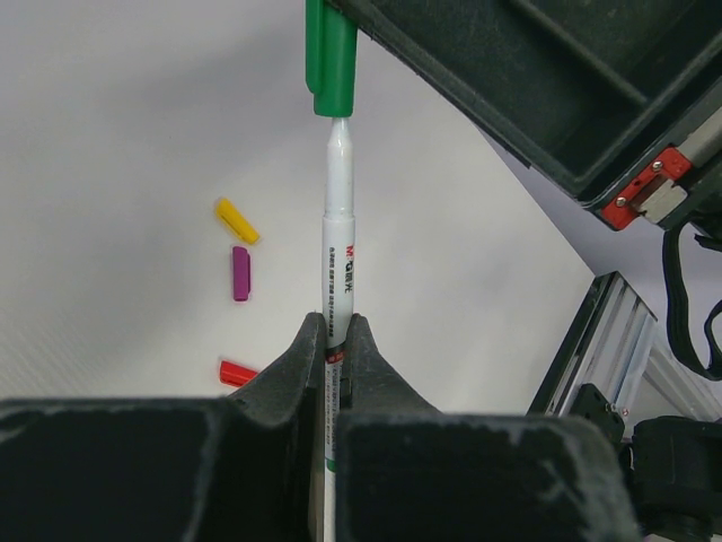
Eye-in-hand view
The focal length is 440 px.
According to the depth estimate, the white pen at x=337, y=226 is 5 inches from the camera.
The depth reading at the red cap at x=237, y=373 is 12 inches.
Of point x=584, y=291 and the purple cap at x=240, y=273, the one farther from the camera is point x=584, y=291.
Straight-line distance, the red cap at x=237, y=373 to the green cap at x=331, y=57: 10 inches.
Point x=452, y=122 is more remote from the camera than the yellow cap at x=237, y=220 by 7 inches.
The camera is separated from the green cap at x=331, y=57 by 4 inches.
